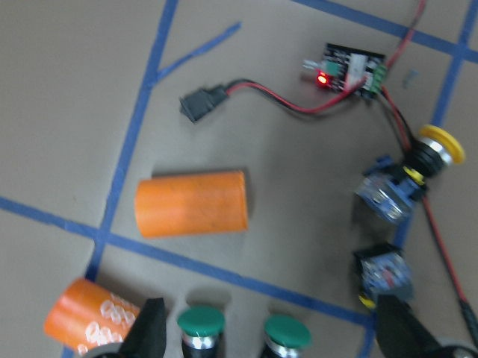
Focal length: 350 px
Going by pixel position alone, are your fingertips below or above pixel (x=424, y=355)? above
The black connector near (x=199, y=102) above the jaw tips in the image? yes
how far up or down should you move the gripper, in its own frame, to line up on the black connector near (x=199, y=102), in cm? up by 10.6
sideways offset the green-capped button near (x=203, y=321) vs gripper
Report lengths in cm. left by 4.3
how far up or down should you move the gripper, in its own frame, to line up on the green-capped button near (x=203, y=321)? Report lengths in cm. down by 6.5
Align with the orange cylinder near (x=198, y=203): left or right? left
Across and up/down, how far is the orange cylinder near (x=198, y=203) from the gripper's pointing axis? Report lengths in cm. left by 4.4, then up by 3.1
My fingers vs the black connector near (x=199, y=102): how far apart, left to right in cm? left by 4.6
